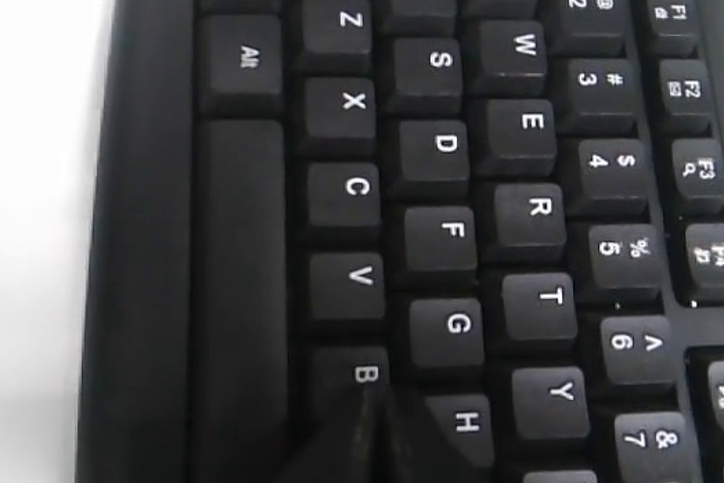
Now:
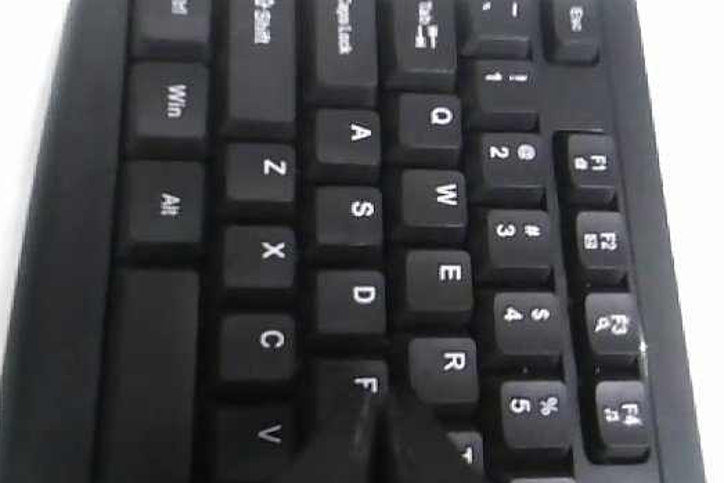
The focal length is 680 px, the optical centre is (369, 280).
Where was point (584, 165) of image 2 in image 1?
[665, 14]
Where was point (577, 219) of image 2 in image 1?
[659, 67]
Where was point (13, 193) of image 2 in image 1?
[88, 58]
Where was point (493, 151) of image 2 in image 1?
[571, 1]
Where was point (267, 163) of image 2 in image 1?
[344, 15]
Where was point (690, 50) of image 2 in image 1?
out of view
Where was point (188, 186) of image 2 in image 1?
[267, 37]
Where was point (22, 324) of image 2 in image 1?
[111, 176]
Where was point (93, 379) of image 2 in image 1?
[185, 226]
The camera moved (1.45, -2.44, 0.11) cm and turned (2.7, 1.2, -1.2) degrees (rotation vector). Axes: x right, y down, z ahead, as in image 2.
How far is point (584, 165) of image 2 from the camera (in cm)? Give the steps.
Same point in image 1: (665, 14)
Lens distortion: small
Corrected for the turn = (665, 14) rotated by (-2.7, -1.2, 1.2) degrees = (648, 58)
Disparity in y = 58 − 165 = -107 px
Pixels from centre = 58 − 280 = -222 px
Depth = (focal length × move down − pixels from centre × move ahead) ÷ disparity = (680 × (-2.44) − (-222) × 0.11) ÷ (-107) = (-1659.2 − (-24.42)) ÷ (-107) = -1634.78 ÷ (-107) = 15.3 cm
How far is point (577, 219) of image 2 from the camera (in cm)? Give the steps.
Same point in image 1: (659, 67)
Lens distortion: small
Corrected for the turn = (659, 67) rotated by (-2.7, -1.2, 1.2) degrees = (643, 109)
Disparity in y = 109 − 219 = -110 px
Pixels from centre = 109 − 280 = -171 px
Depth = (focal length × move down − pixels from centre × move ahead) ÷ disparity = (680 × (-2.44) − (-171) × 0.11) ÷ (-110) = (-1659.2 − (-18.81)) ÷ (-110) = -1640.39 ÷ (-110) = 14.9 cm
